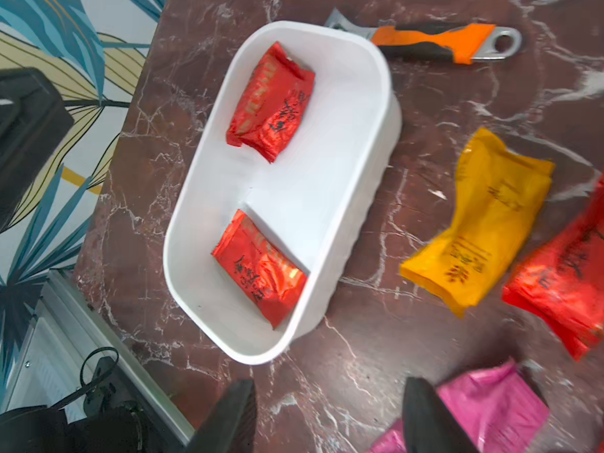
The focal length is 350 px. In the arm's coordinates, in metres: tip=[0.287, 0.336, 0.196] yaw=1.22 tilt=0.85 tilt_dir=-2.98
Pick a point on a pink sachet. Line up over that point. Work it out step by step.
Pink sachet: at (491, 400)
Going straight down, the gripper lands at: (451, 332)
Error right in the picture ≈ 0.027 m
Error up in the picture ≈ -0.028 m
Picture right, in the arm's axes = (cos(yaw), sin(yaw)) = (cos(1.22), sin(1.22)) = (0.344, 0.939)
Picture up, in the arm's axes = (-sin(yaw), cos(yaw)) = (-0.939, 0.344)
Move = error right × picture right + error up × picture up = 0.027 × (0.344, 0.939) + (-0.028) × (-0.939, 0.344) = (0.036, 0.016) m
Goal = tip + move = (0.287, 0.336) + (0.036, 0.016) = (0.323, 0.352) m
Distance to move = √(0.036² + 0.016²) = 0.039 m
Lined up before moving (within 0.02 m)? 0.039 ≥ 0.02, so no
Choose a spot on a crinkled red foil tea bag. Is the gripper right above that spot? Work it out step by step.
Crinkled red foil tea bag: at (255, 263)
Going straight down, the gripper lands at: (451, 332)
Error right in the picture ≈ -0.172 m
Error up in the picture ≈ 0.050 m
Picture right, in the arm's axes = (cos(yaw), sin(yaw)) = (cos(1.22), sin(1.22)) = (0.344, 0.939)
Picture up, in the arm's axes = (-sin(yaw), cos(yaw)) = (-0.939, 0.344)
Move = error right × picture right + error up × picture up = -0.172 × (0.344, 0.939) + 0.050 × (-0.939, 0.344) = (-0.106, -0.144) m
Goal = tip + move = (0.287, 0.336) + (-0.106, -0.144) = (0.181, 0.192) m
Distance to move = √((-0.106)² + (-0.144)²) = 0.179 m
Lined up (within 0.02 m)? 0.179 ≥ 0.02, so no
